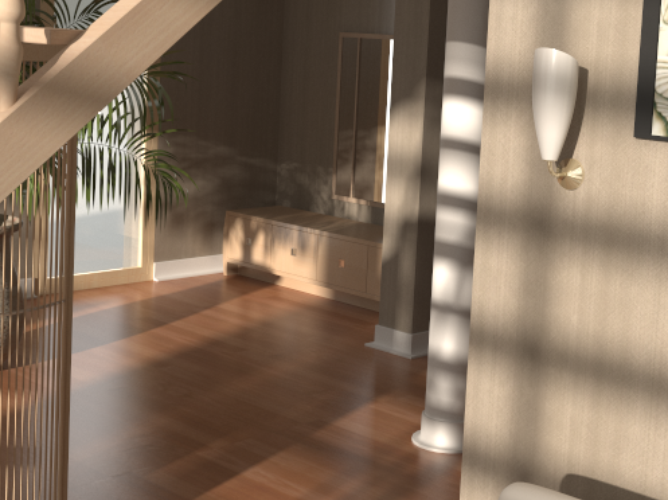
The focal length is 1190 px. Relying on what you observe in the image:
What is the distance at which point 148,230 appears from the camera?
808cm

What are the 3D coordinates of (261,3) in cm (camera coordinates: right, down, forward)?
(-52, -176, 842)

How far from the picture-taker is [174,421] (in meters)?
5.33

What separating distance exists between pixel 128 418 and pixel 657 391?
3016 mm

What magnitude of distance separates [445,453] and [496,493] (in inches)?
70.9

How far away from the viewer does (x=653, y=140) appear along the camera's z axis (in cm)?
279

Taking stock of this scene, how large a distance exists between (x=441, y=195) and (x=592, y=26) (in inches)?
82.9

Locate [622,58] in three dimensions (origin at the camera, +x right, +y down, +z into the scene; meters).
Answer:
(0.70, -0.46, 2.83)

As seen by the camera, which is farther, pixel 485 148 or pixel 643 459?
pixel 485 148

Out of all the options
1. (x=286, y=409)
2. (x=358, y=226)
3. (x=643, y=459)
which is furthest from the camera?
(x=358, y=226)

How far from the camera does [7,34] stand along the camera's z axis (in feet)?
7.18

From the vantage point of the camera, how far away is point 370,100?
8.03m

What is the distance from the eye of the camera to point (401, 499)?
4.54 m

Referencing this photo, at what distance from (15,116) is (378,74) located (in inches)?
232

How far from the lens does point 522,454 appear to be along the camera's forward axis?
3.17m

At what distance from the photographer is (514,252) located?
313 centimetres

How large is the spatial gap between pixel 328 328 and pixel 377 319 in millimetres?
407

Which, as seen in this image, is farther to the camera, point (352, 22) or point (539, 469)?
point (352, 22)

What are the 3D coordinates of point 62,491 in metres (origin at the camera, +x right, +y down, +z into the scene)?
(-0.84, 0.75, 3.84)

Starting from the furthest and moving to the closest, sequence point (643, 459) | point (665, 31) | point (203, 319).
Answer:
point (203, 319), point (643, 459), point (665, 31)

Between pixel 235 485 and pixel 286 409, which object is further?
pixel 286 409

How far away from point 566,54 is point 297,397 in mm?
3237

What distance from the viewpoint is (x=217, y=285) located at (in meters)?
8.09
